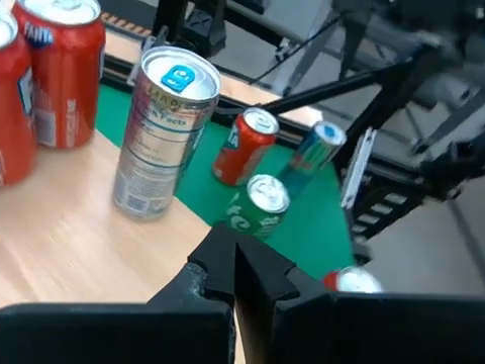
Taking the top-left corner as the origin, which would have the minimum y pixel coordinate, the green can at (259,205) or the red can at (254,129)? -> The red can
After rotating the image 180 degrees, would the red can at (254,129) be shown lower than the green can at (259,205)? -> Yes
